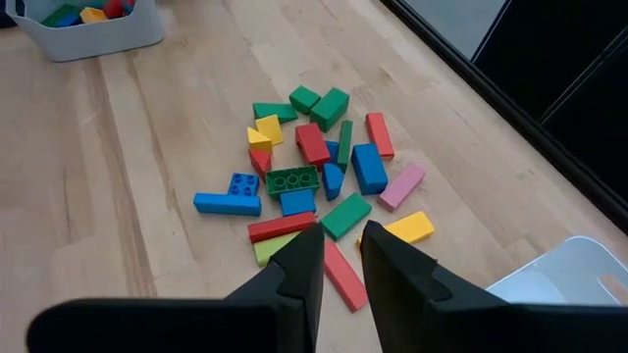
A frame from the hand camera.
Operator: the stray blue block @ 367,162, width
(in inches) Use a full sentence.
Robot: Side to side, the width of the stray blue block @ 367,162 is about 1.4 in.
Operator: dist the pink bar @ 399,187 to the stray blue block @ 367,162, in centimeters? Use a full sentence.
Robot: The distance of the pink bar @ 399,187 from the stray blue block @ 367,162 is about 5.2 cm.
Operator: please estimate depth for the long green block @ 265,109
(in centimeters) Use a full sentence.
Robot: In this image, the depth of the long green block @ 265,109 is roughly 45.7 cm.
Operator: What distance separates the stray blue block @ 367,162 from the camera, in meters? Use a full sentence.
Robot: The stray blue block @ 367,162 lies at roughly 0.401 m from the camera.
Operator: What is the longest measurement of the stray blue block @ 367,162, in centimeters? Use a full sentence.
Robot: The physical length of the stray blue block @ 367,162 comes to roughly 6.8 cm.
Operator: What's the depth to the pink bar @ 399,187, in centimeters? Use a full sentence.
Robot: The distance from the camera to the pink bar @ 399,187 is 40.2 cm.
